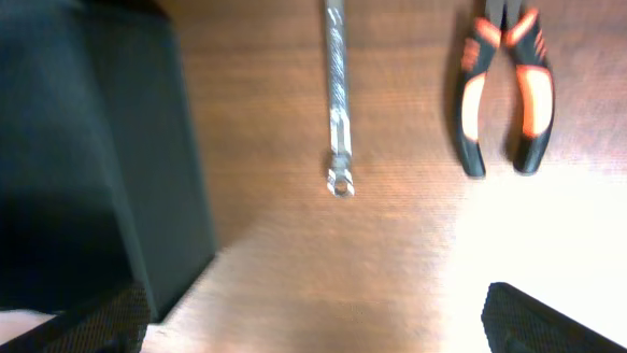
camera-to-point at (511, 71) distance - 20.5 centimetres
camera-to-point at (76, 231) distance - 30.7 centimetres
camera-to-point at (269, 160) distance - 25.3 centimetres
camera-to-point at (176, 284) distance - 23.6 centimetres
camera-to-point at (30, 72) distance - 26.3 centimetres
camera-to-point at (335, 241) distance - 26.6 centimetres
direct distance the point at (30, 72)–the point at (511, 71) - 33.9 centimetres
